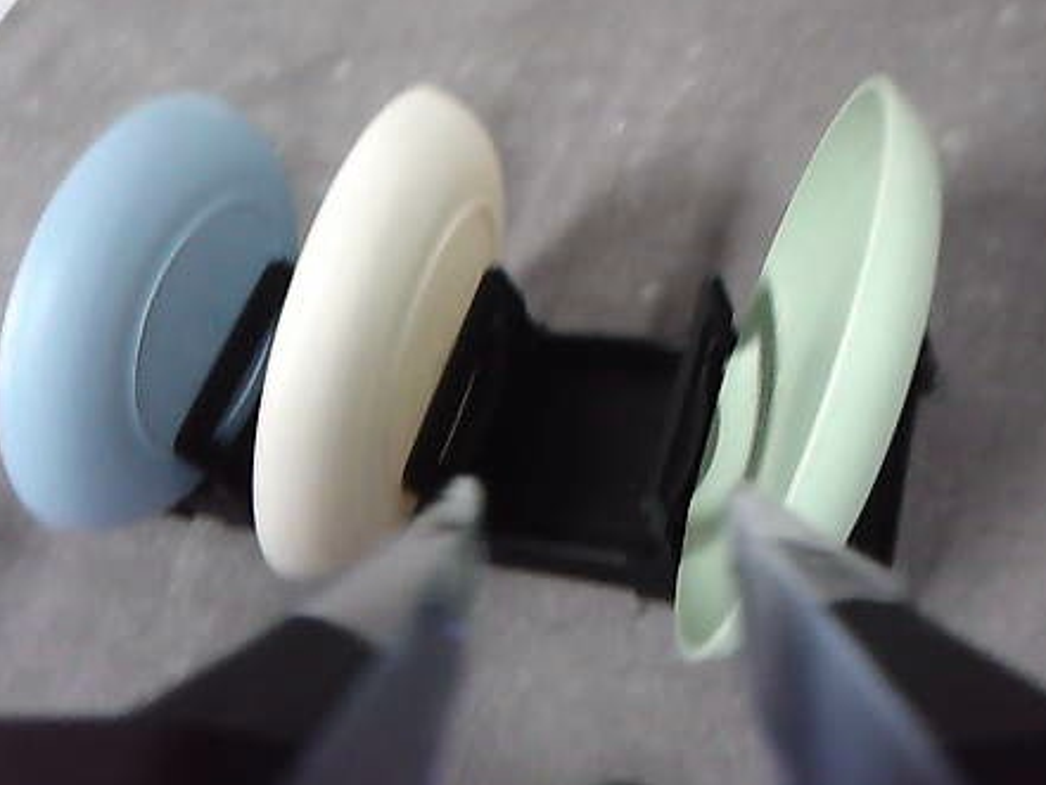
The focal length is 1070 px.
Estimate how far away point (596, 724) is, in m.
0.412
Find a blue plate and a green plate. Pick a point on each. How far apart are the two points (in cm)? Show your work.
Blue plate: pixel (152, 243), depth ≈ 39.1 cm
Green plate: pixel (795, 326), depth ≈ 43.2 cm
Gap across the image ≈ 24.4 cm
Depth gap = 43.2 - 39.1 = 4.1 cm
Distance = sqrt(gap across the image^2 + depth gap^2) = sqrt(24.4^2 + 4.1^2) = 24.7 cm
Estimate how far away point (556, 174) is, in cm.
59.1
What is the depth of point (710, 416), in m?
0.437
